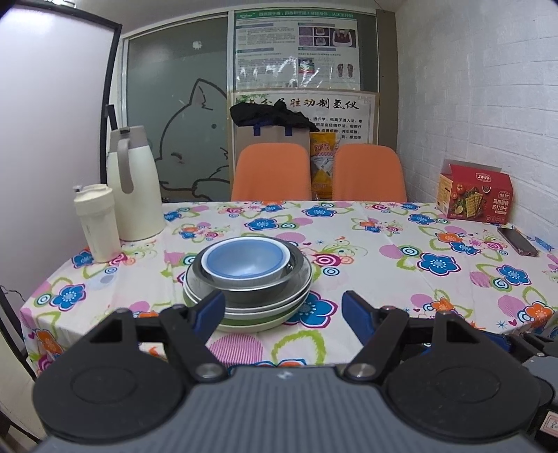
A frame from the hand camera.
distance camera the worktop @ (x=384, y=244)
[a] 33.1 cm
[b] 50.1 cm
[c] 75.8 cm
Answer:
b
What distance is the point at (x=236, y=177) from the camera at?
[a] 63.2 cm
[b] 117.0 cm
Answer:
b
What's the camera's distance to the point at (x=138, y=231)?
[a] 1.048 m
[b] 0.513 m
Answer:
b
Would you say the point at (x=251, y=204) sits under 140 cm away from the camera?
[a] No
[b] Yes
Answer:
b
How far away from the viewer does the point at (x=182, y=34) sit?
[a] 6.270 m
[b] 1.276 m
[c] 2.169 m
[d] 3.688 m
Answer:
b
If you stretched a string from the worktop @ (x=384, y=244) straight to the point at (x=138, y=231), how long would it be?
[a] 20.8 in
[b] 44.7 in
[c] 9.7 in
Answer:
a
